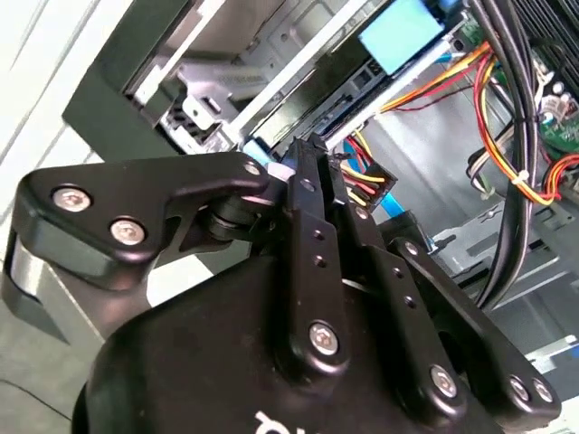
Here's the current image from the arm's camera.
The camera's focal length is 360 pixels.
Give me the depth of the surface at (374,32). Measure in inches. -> 5.9
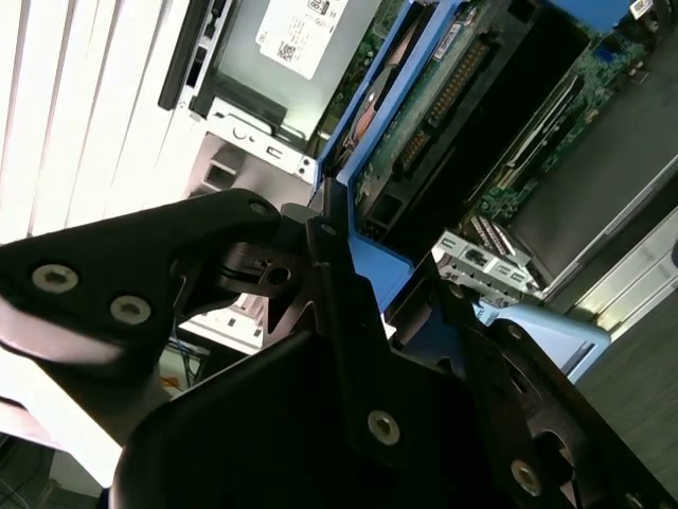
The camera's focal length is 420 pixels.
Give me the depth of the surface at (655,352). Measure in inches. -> 67.6
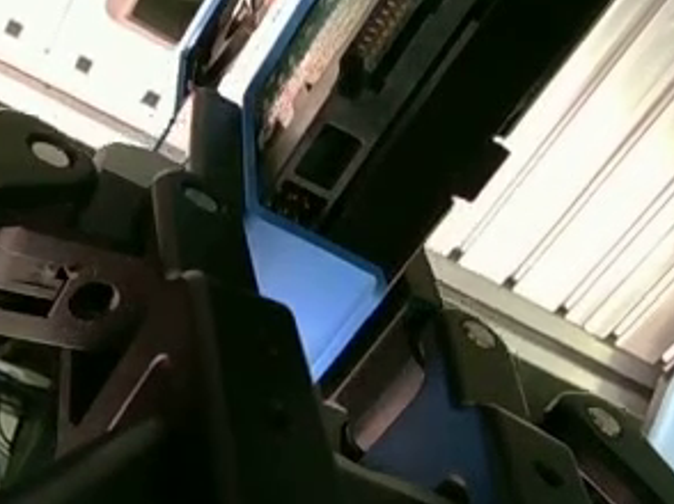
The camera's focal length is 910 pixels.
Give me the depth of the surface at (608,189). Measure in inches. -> 20.8
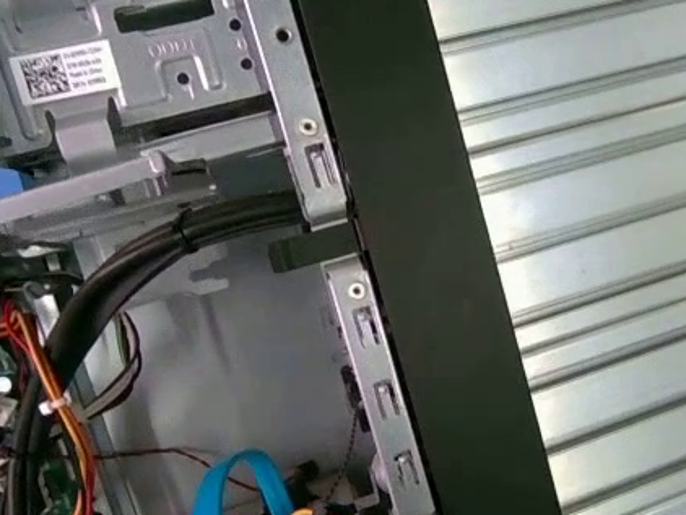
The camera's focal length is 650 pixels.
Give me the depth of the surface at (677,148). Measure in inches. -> 14.8
